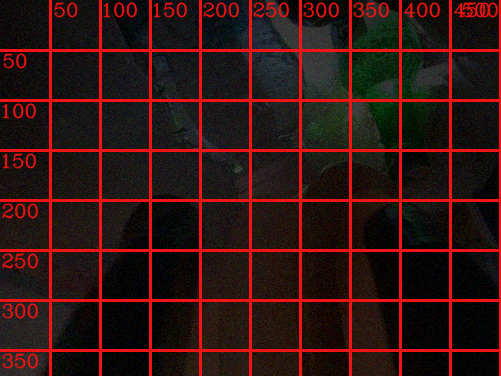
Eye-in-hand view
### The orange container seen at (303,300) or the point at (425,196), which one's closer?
orange container seen at (303,300)

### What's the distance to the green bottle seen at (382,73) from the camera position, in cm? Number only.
31.0

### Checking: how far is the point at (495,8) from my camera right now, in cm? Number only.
26.3

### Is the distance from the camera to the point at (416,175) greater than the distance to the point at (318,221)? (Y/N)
Y

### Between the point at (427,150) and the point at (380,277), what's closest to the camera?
point at (380,277)

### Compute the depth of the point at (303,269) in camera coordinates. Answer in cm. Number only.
8.9

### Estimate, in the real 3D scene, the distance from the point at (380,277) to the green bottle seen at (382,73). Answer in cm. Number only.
25.6

